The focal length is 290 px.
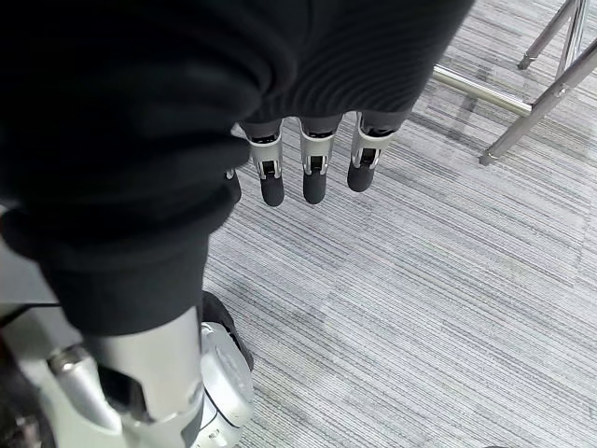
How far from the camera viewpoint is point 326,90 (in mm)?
72

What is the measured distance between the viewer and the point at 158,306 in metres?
0.062

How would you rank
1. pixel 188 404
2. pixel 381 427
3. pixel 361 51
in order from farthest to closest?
pixel 381 427 → pixel 188 404 → pixel 361 51

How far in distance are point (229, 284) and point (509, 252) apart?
60.7 cm

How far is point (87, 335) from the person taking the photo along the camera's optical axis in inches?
2.42

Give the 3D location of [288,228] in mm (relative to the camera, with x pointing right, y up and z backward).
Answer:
(10, 23, -631)

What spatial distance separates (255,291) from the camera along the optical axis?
589mm

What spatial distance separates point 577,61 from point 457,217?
0.329 metres

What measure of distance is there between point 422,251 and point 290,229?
28.7 cm

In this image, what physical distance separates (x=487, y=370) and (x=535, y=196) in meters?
0.419

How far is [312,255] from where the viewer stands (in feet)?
2.021

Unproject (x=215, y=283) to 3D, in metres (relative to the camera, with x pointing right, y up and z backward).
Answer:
(-0.140, -0.090, -0.589)

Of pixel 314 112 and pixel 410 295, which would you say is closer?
pixel 314 112

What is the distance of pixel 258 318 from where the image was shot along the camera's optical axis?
578 mm

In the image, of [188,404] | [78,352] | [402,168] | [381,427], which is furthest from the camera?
[402,168]

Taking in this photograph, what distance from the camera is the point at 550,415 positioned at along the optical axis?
54.0 centimetres

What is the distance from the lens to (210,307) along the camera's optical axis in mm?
542

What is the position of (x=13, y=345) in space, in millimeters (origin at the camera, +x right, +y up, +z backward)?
(-121, -48, -129)

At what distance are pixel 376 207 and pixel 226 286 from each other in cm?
37.0

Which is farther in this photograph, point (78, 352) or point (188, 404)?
point (78, 352)

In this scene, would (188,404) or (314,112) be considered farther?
(188,404)

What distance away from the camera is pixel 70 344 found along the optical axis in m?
0.142

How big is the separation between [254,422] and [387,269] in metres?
0.390
